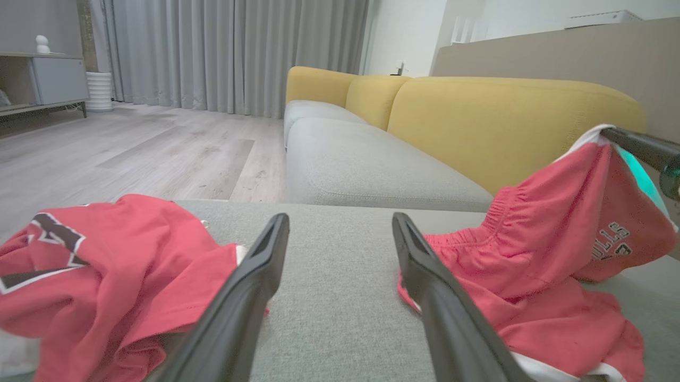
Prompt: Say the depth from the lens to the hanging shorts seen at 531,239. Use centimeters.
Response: 23.8 centimeters

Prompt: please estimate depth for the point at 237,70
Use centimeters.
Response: 313.6 centimeters

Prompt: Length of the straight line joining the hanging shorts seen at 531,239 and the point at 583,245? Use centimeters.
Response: 5.2 centimeters

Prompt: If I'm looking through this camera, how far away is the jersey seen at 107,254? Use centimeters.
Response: 16.4 centimeters

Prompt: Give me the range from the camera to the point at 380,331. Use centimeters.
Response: 21.3 centimeters

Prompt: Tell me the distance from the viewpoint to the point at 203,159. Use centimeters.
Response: 162.4 centimeters

